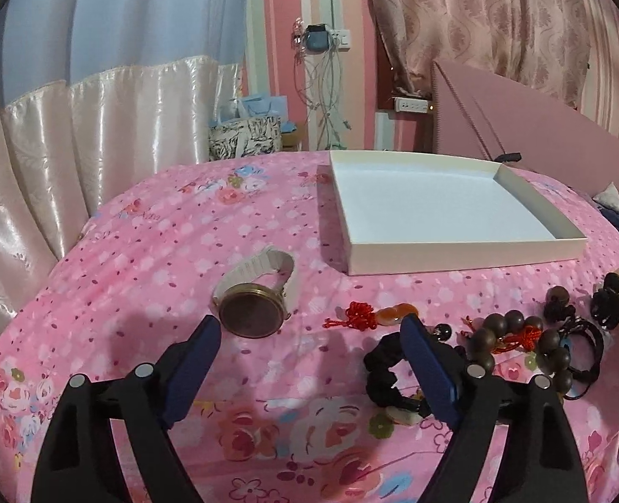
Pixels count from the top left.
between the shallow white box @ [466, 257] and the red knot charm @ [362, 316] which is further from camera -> the shallow white box
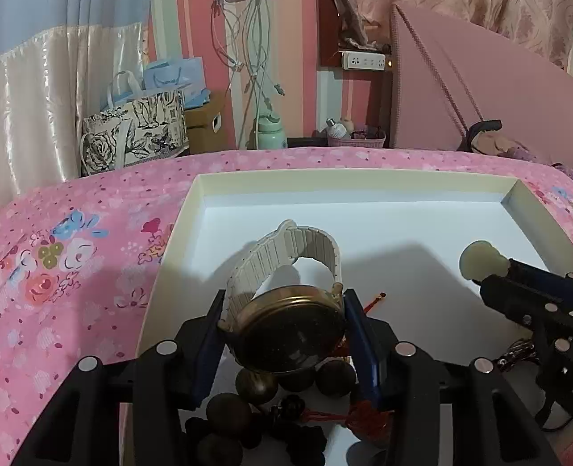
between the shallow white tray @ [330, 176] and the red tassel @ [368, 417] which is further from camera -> the shallow white tray
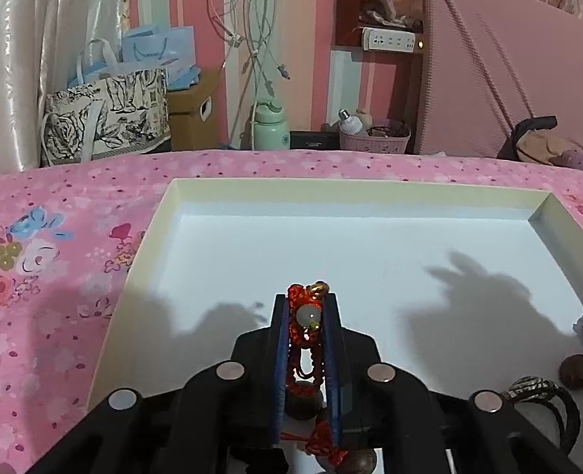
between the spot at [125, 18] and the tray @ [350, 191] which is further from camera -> the spot at [125, 18]
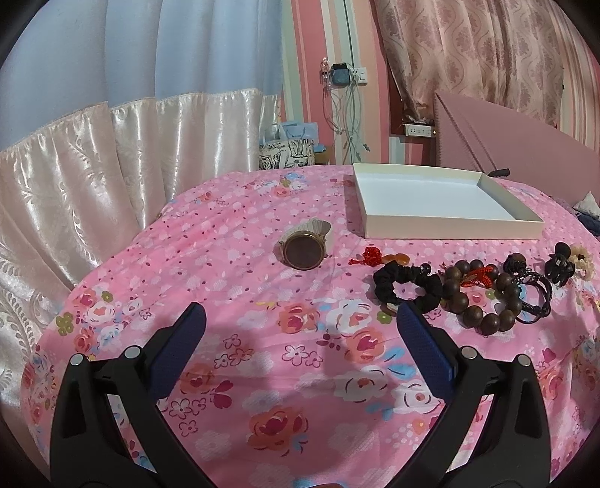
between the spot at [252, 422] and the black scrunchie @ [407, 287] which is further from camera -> the black scrunchie @ [407, 287]
